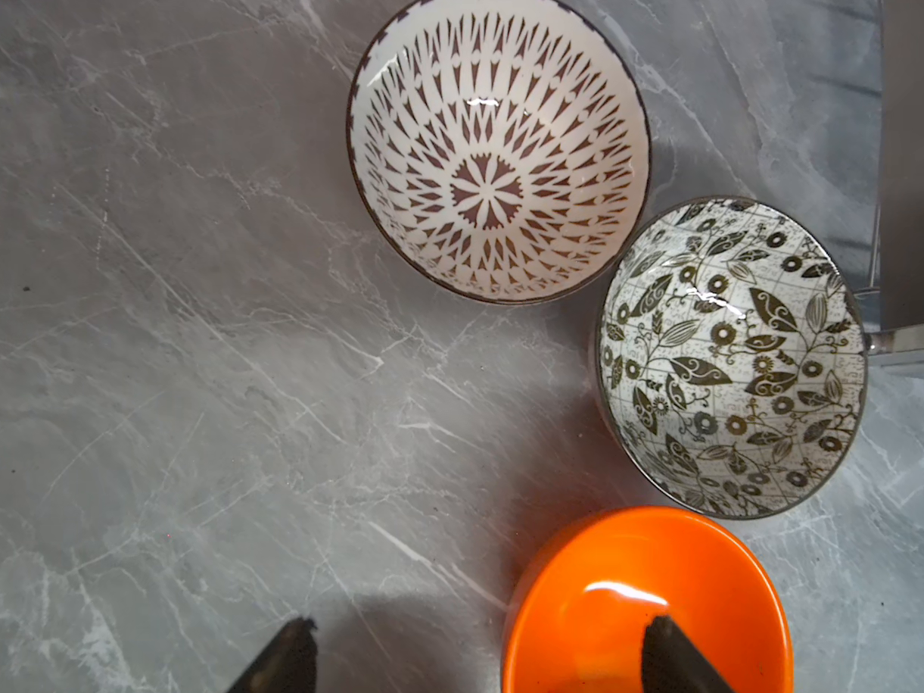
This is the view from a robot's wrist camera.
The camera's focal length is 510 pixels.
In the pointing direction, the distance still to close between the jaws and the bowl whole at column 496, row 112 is 19 cm.
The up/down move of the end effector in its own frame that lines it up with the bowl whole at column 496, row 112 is 8 cm up.
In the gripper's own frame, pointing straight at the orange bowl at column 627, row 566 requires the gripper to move down.
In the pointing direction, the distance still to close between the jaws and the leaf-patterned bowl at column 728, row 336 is 16 cm.
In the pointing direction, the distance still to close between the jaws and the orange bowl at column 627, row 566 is 9 cm.
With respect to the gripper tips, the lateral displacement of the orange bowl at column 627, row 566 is 6 cm right.
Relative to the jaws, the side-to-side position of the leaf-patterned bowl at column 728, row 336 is 12 cm right.
